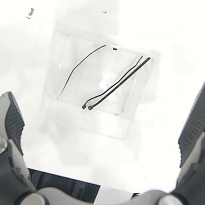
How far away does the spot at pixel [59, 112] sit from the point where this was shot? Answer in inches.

9.3 inches

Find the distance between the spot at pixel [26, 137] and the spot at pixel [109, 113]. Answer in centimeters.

11.7 centimeters

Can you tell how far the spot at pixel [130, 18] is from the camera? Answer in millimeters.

180 millimeters

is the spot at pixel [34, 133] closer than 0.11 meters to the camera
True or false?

False

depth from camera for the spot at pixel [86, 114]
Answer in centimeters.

23.4 centimeters

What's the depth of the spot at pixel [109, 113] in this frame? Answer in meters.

0.232 meters

